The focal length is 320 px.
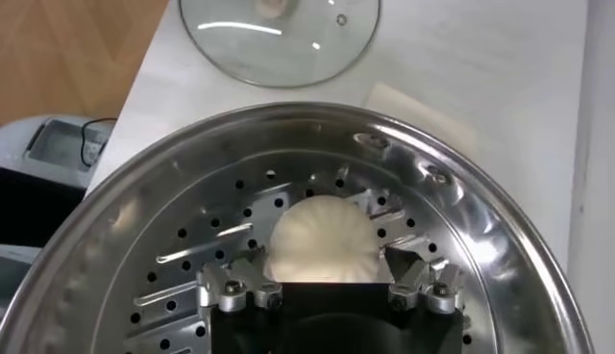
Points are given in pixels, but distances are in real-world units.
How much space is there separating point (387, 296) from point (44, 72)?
1489 millimetres

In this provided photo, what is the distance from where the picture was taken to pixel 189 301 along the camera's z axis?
0.223 metres

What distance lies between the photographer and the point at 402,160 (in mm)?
215

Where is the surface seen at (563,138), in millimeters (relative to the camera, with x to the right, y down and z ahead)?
(351, -56, 433)

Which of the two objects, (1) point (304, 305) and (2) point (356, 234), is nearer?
(1) point (304, 305)

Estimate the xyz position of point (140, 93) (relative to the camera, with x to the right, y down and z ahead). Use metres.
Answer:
(-0.225, -0.112, 0.413)

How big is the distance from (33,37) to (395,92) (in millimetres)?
1425

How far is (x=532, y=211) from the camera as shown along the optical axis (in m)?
0.410

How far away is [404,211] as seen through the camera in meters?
0.242

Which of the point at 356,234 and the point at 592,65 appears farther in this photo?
the point at 592,65

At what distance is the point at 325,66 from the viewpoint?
42.4cm

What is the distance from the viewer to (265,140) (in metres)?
0.225

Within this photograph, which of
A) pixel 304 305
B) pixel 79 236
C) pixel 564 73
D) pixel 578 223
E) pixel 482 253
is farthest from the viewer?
pixel 564 73

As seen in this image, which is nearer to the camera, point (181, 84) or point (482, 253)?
point (482, 253)

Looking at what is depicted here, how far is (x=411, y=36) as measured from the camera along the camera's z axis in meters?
0.446

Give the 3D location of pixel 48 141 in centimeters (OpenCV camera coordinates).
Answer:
(-78.2, -10.8, 92.7)

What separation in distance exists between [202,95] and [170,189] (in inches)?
9.04

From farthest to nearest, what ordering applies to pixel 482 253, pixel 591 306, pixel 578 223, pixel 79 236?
pixel 578 223, pixel 591 306, pixel 482 253, pixel 79 236

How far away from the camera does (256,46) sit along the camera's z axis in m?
0.426

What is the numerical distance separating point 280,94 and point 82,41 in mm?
1183

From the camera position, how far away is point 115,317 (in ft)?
0.709

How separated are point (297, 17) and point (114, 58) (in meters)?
1.046

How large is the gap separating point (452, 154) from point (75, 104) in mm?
1358
